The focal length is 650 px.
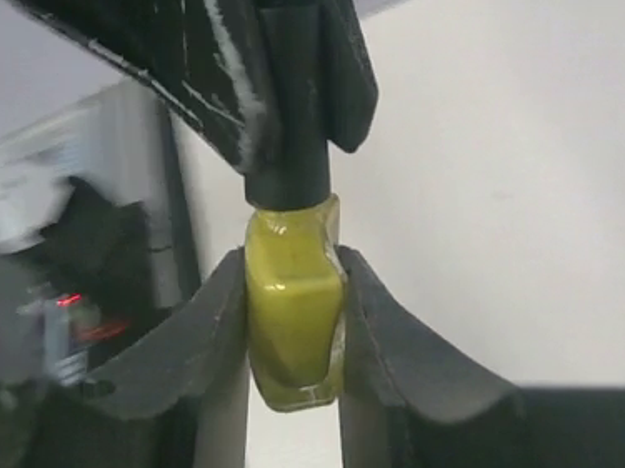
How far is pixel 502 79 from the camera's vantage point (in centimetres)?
61.9

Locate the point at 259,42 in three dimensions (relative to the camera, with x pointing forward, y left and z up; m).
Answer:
(0.107, 0.009, 0.032)

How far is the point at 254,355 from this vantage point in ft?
0.389

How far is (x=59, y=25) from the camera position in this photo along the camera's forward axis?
0.131m

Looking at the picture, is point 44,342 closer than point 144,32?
No

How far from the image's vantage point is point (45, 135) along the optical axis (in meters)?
0.791

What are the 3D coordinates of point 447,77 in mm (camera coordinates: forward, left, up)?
(641, -134, 156)

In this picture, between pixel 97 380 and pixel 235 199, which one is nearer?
pixel 97 380

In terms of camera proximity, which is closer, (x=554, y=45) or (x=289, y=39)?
(x=289, y=39)

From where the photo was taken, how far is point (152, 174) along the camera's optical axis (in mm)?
698

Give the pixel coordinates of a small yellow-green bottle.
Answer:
(295, 310)

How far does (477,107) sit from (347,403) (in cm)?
54.3

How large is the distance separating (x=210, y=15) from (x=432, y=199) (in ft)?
1.595

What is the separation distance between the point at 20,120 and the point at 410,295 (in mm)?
555

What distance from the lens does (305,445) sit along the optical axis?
498mm

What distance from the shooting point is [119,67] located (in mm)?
127

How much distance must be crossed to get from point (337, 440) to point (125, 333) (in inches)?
8.72

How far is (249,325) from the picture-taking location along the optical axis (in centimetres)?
11.8
